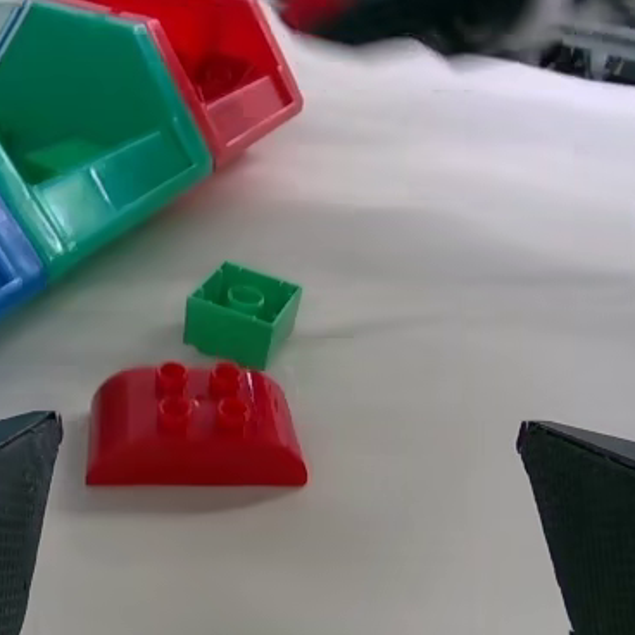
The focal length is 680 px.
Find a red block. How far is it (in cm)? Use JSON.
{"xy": [171, 423], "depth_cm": 18.1}
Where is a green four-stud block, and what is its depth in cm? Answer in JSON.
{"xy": [240, 314], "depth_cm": 23.1}
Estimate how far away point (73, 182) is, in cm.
23.5
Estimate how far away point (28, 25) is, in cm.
29.8
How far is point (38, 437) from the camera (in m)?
0.09
